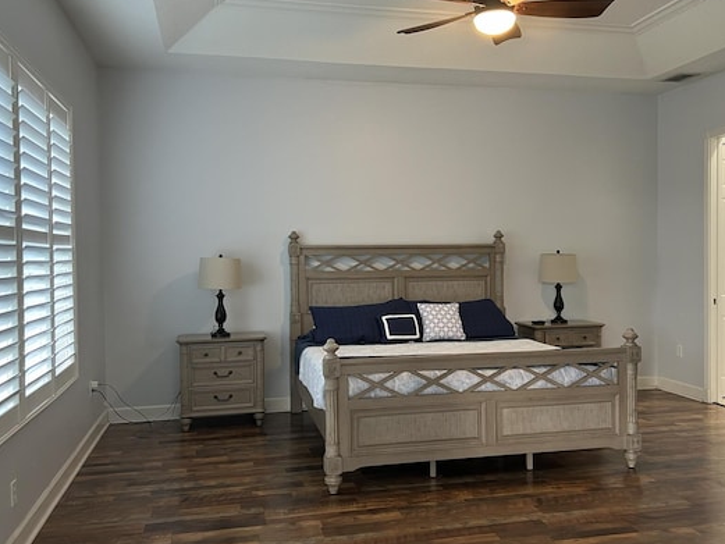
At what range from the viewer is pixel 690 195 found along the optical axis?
6.51 meters

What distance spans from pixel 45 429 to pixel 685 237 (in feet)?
18.7

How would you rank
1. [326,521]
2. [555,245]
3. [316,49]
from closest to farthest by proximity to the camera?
[326,521] < [316,49] < [555,245]

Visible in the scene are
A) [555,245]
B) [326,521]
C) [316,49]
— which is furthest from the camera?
[555,245]

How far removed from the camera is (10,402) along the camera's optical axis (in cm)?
312

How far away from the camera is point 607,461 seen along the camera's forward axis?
179 inches

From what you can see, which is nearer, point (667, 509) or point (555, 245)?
point (667, 509)

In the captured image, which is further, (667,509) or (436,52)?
(436,52)

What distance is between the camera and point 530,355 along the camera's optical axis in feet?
14.0

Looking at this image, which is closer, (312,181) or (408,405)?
(408,405)

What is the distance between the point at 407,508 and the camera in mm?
3759

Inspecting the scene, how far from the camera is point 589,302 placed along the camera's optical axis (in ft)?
22.3

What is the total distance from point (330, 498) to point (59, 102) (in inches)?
116

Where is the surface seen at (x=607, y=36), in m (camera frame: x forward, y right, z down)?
(5.98, 2.13, -2.04)

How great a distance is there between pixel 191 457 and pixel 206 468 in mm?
320

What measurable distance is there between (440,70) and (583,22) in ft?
4.10

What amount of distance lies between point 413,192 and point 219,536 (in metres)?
3.81

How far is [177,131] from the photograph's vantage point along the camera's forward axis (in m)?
6.00

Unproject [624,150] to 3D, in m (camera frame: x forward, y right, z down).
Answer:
(6.84, 2.60, -1.20)

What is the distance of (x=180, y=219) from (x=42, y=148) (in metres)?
2.16

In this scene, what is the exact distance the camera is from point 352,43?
221 inches

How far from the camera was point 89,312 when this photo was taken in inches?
208

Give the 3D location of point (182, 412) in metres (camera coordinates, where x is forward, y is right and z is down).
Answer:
(5.55, -1.43, 1.12)
